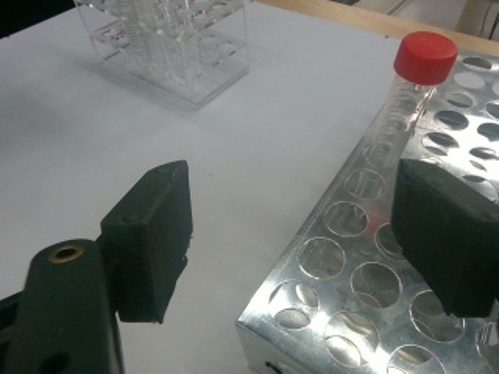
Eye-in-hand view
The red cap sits 0.12 m from the camera.
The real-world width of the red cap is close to 0.02 m.
